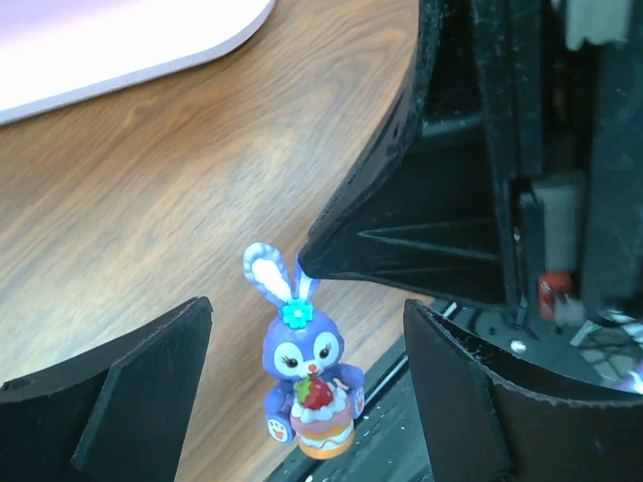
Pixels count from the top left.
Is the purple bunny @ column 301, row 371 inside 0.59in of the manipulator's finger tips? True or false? false
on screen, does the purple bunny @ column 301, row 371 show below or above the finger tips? below
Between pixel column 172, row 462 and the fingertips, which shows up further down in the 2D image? pixel column 172, row 462
